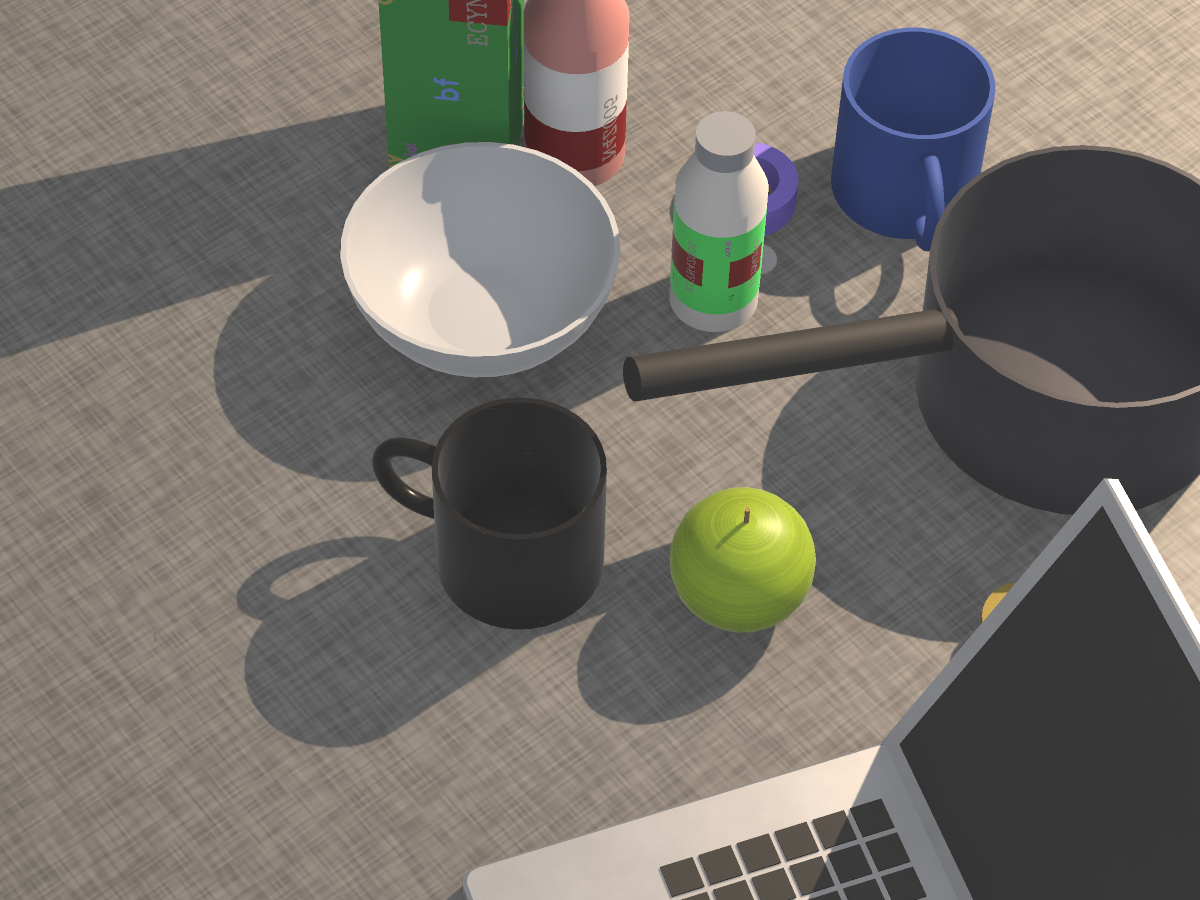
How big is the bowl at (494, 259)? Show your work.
Real size ≈ 14.4 cm
Endpoints: (341, 259), (618, 259)
Size in pixels = 618 − 341 = 277 px
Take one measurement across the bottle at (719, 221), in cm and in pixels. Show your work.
Real size ≈ 4.7 cm
Endpoints: (673, 218), (764, 224)
Size in pixels = √((764 − 673)² + (224 − 218)²) = 91 px
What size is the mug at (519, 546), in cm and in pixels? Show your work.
Real size ≈ 11.3 cm
Endpoints: (469, 410), (548, 624)
Size in pixels = √((548 − 469)² + (624 − 410)²) = 228 px
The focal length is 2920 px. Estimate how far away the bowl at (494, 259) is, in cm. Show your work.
Depth = focal length × real size ÷ size in pixels = 2920 × 14.4 ÷ 277 = 151.8 cm
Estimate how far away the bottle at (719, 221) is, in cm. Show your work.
Depth = focal length × real size ÷ size in pixels = 2920 × 4.7 ÷ 91 = 150.8 cm
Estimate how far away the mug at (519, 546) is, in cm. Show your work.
Depth = focal length × real size ÷ size in pixels = 2920 × 11.3 ÷ 228 = 144.7 cm
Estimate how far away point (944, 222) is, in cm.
147.9
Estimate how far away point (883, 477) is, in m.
1.50
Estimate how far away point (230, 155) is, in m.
1.62
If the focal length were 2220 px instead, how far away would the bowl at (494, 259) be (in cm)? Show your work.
Depth = focal length × real size ÷ size in pixels = 2220 × 14.4 ÷ 277 = 115.4 cm
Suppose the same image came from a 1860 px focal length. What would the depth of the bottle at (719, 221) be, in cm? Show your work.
Depth = focal length × real size ÷ size in pixels = 1860 × 4.7 ÷ 91 = 96.1 cm
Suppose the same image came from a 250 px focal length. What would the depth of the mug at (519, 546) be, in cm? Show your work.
Depth = focal length × real size ÷ size in pixels = 250 × 11.3 ÷ 228 = 12.4 cm
